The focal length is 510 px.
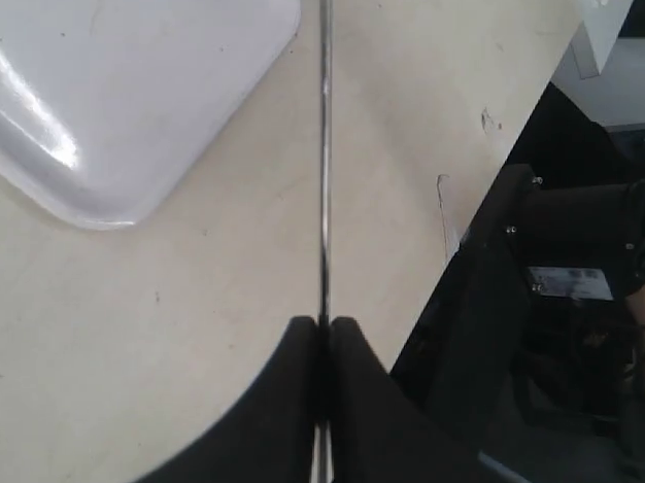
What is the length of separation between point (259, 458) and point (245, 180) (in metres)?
0.223

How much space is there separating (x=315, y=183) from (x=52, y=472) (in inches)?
7.70

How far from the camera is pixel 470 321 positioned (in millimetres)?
415

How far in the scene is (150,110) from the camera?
23.7 centimetres

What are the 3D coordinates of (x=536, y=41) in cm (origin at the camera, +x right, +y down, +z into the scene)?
(23.6, -22.1, 55.8)

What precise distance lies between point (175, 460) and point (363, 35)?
0.338 metres

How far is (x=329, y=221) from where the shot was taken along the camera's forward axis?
32.0cm

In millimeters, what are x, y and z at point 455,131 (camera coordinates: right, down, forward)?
(114, -94, 432)

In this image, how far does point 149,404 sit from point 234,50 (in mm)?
183

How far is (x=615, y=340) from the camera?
0.990 metres

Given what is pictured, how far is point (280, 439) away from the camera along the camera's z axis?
7.0 centimetres

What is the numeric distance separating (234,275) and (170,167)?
0.216 feet

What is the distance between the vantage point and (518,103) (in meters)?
0.519

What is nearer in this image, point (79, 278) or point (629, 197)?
point (79, 278)

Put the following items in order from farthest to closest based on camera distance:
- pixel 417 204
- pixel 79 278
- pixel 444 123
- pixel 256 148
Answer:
pixel 444 123 → pixel 417 204 → pixel 256 148 → pixel 79 278

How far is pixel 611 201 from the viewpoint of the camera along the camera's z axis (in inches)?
15.64

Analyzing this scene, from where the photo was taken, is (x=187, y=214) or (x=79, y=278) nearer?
(x=79, y=278)

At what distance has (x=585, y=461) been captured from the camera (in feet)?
3.372

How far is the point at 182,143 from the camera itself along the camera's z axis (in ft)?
0.809

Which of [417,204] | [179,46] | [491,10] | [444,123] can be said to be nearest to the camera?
[179,46]

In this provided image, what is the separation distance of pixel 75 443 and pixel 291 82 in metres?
0.216

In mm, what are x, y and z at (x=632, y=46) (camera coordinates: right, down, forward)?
(793, -499, 1295)

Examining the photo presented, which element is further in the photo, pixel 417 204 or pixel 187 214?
pixel 417 204
